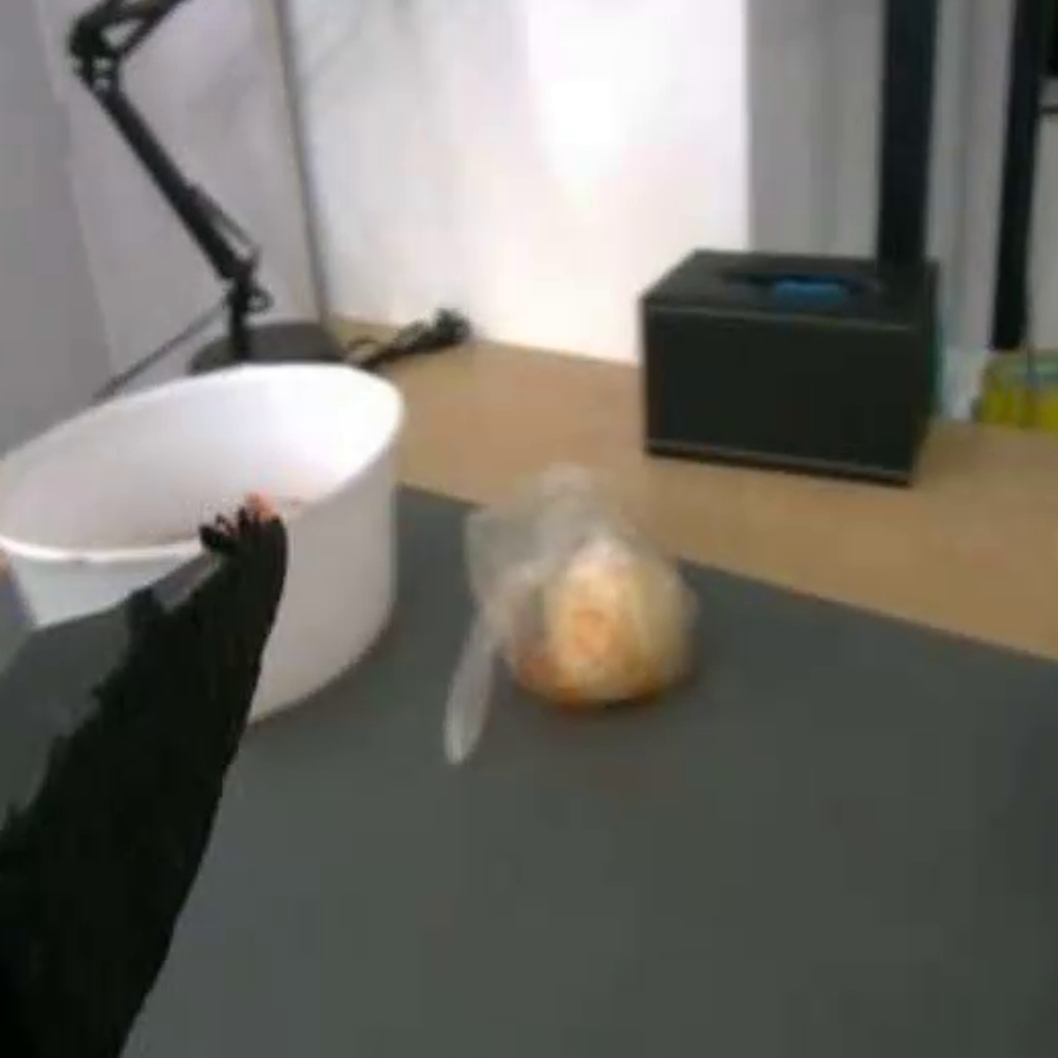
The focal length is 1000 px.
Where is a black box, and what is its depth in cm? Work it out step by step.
Pixel: (779, 361)
Endpoints: (643, 354), (936, 374)
Size in pixels = sqrt((936 - 643)^2 + (374 - 354)^2) = 294 px
Real size ≈ 20.9 cm
Depth = focal length * real size / size in pixels = 1000 * 20.9 / 294 = 71.1 cm
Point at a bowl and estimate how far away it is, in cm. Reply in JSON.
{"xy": [94, 508], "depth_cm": 59.9}
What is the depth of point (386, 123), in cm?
103.1
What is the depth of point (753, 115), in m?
0.818
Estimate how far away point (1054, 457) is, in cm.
71.6
